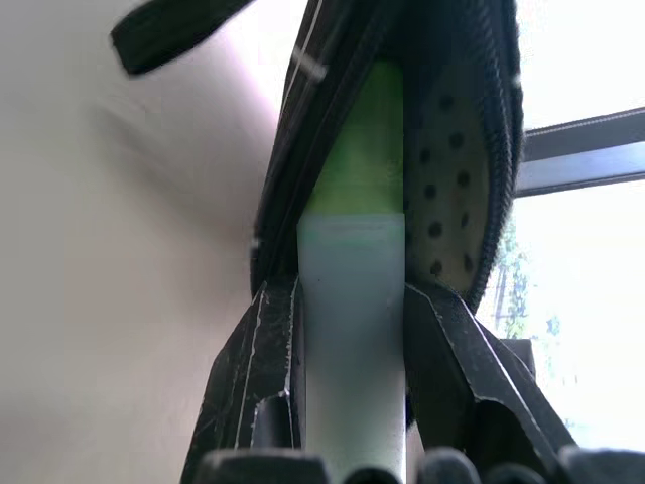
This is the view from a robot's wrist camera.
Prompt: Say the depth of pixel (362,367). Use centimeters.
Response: 8.7 centimeters

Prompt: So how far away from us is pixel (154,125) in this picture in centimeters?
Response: 13.0 centimeters

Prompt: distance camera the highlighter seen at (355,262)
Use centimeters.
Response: 8.6 centimeters

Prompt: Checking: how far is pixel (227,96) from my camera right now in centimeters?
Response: 16.0 centimeters

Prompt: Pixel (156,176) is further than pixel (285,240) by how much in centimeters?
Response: 4.0 centimeters

